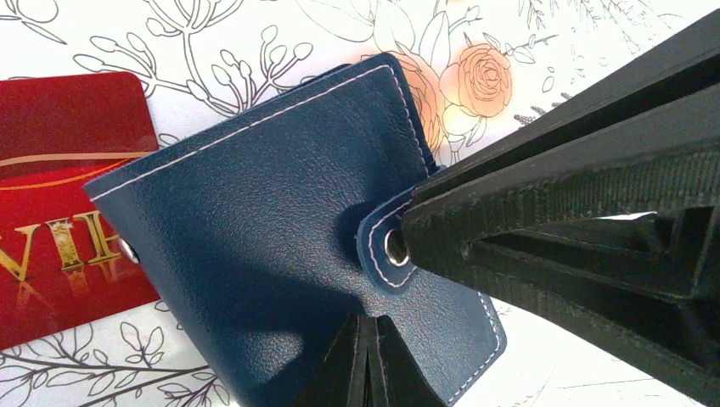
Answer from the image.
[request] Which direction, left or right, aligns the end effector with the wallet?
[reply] left
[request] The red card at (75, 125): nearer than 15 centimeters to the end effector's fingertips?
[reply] yes
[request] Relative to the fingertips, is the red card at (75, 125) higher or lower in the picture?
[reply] higher
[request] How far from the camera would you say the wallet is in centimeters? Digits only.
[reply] 8.1
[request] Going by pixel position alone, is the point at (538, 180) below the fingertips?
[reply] no
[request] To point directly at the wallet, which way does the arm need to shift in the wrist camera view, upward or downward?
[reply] up
